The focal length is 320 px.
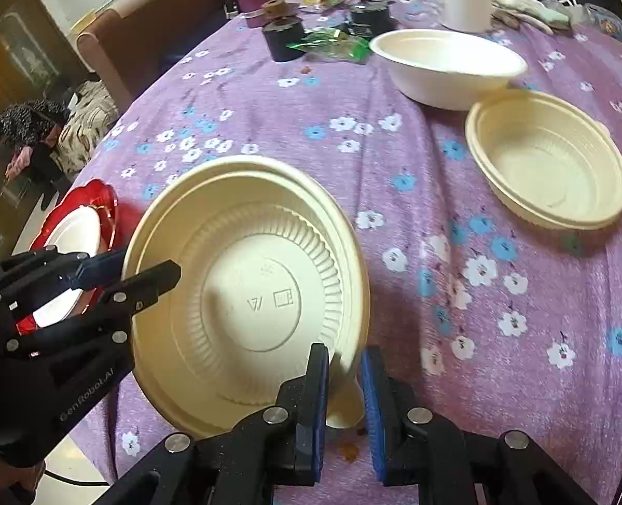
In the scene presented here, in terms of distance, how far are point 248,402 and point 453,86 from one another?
27.5 cm

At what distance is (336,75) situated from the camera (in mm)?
352

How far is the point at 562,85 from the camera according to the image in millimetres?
260

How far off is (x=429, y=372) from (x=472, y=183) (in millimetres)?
159

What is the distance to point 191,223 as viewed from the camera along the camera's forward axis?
18.8cm

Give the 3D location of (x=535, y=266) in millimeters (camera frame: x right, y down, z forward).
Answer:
(164, 9, 193)

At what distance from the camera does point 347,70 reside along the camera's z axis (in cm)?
35.2

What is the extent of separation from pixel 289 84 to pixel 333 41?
10.0cm

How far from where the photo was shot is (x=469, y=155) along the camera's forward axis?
0.251 m

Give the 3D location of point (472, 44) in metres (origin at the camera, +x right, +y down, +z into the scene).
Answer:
(0.171, -0.235, 0.264)

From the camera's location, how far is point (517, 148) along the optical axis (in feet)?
0.790

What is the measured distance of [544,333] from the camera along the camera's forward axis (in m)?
0.170

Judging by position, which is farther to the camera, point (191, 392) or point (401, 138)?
point (401, 138)

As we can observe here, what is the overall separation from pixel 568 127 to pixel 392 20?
0.295m

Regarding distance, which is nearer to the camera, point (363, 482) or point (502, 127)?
point (363, 482)

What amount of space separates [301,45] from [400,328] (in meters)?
0.386

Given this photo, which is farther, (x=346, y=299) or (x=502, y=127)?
(x=502, y=127)

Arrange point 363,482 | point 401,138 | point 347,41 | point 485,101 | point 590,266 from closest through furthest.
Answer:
point 363,482 < point 590,266 < point 485,101 < point 401,138 < point 347,41

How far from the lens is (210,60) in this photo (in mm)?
478

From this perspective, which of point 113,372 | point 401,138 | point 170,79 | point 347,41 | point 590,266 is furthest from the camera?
point 170,79

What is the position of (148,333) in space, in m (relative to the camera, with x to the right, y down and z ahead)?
(-0.100, 0.048, 0.172)

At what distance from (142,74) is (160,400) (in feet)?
5.101

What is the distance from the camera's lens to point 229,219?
0.191 meters
